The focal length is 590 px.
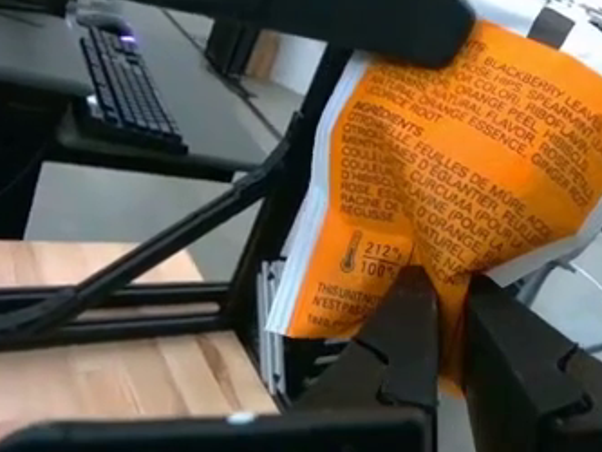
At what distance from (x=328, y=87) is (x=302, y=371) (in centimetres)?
42.7

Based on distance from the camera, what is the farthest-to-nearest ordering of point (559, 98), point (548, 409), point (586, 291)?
1. point (586, 291)
2. point (559, 98)
3. point (548, 409)

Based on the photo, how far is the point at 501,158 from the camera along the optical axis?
0.302 feet

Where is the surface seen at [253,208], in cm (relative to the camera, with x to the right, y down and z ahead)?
(-5.4, -2.1, 72.6)

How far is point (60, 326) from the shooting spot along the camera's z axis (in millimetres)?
643

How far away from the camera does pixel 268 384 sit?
0.700m

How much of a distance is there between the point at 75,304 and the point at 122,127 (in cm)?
36.1

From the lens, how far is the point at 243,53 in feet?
11.469

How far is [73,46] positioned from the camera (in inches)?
37.83

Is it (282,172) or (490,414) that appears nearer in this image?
(490,414)

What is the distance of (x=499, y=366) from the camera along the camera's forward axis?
0.237ft

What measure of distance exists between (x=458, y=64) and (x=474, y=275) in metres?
0.036

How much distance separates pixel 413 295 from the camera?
91mm

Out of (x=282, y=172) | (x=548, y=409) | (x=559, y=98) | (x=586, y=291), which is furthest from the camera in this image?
(x=586, y=291)

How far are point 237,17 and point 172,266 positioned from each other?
0.724 metres

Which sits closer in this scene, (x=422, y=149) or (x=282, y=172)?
(x=422, y=149)

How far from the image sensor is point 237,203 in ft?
2.136

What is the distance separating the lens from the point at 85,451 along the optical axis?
1.54 inches

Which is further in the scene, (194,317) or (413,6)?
(194,317)

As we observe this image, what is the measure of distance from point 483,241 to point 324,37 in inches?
1.80

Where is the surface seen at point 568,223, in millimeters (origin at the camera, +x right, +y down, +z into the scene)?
(47, 0, 96)

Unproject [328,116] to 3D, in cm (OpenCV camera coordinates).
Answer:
(0.5, -2.0, 11.0)

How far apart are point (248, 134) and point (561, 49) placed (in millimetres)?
1062
